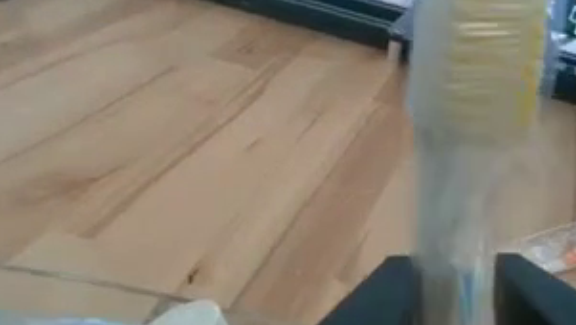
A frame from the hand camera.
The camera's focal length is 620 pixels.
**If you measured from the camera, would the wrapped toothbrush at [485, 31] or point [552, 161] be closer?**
wrapped toothbrush at [485, 31]

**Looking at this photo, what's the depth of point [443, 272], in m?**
0.098

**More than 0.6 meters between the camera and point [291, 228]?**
no

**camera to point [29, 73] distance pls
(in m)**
0.444

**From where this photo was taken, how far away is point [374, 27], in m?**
0.550

